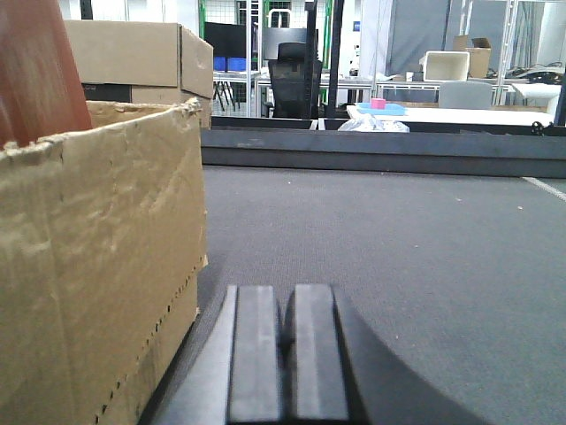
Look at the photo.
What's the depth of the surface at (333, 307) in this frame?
3.9 inches
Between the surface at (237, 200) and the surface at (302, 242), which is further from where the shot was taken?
the surface at (237, 200)
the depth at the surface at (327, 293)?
4.1 inches
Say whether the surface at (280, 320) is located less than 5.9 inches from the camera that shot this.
yes
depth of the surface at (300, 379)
3.1 inches
